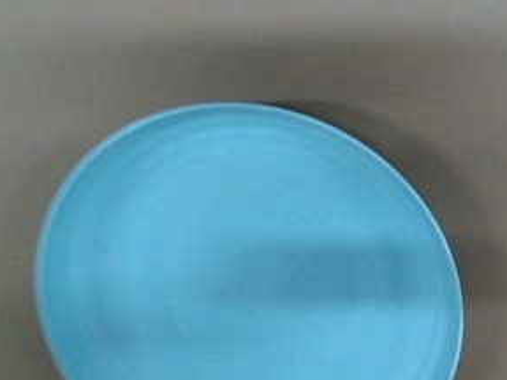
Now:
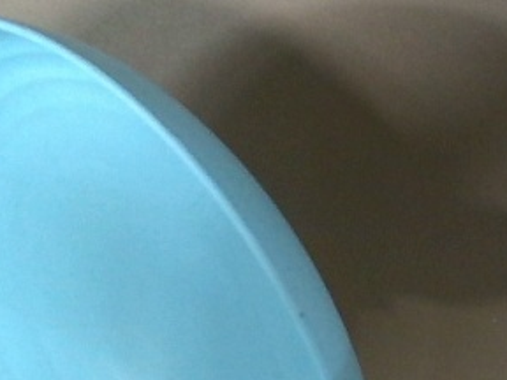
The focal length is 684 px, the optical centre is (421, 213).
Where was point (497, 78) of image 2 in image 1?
[355, 60]
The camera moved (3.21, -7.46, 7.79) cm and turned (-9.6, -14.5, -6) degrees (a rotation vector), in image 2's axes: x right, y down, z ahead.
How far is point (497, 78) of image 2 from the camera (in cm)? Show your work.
Match in image 1: (355, 60)
Lens distortion: small
Corrected for the turn = (355, 60) rotated by (9.6, 14.5, 6) degrees = (554, -66)
Parallax in y = -66 - 78 = -144 px
Pixels from centre = -66 - 213 = -279 px
Depth = (focal length * move down - pixels from centre * move ahead) / parallax = (684 * (-7.46) - (-279) * 7.79) / (-144) = (-5102.64 - (-2173.41)) / (-144) = -2929.23 / (-144) = 20.3 cm
